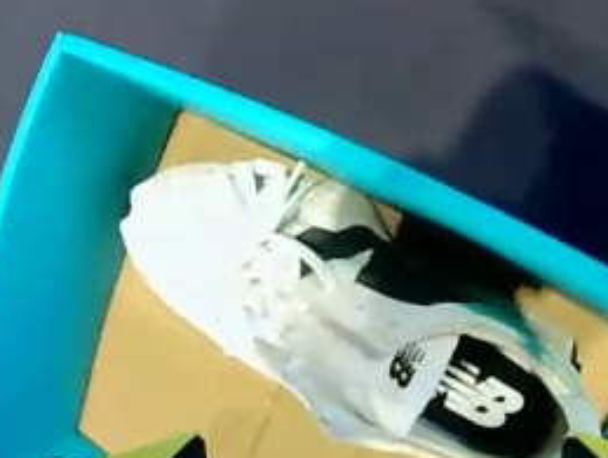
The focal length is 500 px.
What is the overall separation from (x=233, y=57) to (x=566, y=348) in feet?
0.958

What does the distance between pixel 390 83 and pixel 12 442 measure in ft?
1.166

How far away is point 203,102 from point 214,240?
80 millimetres

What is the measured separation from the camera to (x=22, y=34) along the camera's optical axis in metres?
0.394

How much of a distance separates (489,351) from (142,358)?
246 mm

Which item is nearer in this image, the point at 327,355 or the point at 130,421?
the point at 327,355

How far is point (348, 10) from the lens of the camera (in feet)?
1.038

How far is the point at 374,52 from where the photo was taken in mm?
312

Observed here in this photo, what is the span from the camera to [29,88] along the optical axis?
1.274ft

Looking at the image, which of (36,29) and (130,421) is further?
(36,29)

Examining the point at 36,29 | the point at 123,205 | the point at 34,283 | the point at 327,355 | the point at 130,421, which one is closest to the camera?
the point at 327,355

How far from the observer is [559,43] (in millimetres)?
281

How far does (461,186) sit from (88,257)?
0.247m

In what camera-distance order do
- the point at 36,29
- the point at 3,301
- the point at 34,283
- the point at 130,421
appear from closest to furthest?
the point at 3,301, the point at 34,283, the point at 130,421, the point at 36,29

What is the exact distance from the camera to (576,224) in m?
0.279

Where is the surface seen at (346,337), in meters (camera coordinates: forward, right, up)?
(0.214, 0.018, -0.047)

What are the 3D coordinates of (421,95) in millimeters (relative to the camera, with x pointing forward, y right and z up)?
(304, 73, 87)

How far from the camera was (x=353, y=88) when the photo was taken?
0.315 m

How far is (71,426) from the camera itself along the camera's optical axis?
35.7 centimetres

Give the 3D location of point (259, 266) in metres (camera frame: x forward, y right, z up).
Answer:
(0.238, -0.022, -0.018)

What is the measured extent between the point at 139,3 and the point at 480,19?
26.2 centimetres

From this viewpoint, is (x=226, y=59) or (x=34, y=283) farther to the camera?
(x=226, y=59)

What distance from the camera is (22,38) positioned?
0.394m
